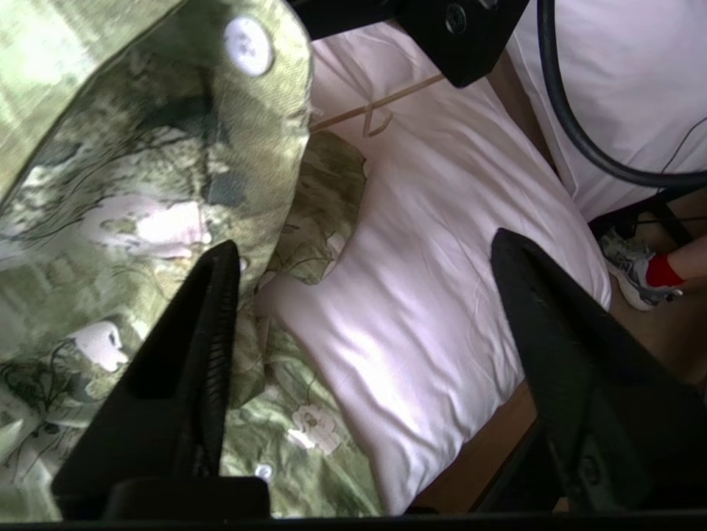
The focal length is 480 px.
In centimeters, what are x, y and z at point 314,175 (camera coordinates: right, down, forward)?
(-3.6, -7.9, 41.9)

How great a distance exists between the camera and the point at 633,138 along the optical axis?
0.959m

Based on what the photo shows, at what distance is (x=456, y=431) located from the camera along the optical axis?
43.3 cm

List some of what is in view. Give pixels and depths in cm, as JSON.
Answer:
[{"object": "red sock", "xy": [662, 268], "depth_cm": 128.0}]

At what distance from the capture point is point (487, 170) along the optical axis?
0.512m

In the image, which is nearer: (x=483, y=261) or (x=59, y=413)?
(x=59, y=413)

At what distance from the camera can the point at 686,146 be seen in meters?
0.954

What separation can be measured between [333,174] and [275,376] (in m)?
0.181

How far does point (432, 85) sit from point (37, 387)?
18.11 inches

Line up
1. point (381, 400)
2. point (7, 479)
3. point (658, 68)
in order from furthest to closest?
point (658, 68)
point (381, 400)
point (7, 479)

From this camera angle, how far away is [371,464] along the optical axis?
1.269 ft

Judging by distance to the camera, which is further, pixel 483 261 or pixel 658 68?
pixel 658 68

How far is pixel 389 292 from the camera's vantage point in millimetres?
434

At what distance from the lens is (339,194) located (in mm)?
422

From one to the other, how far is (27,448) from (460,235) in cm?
39.0

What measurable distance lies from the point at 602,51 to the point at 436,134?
63.4cm

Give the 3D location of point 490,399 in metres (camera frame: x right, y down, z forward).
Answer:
(0.128, 0.127, 0.460)

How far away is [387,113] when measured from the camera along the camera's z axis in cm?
48.7
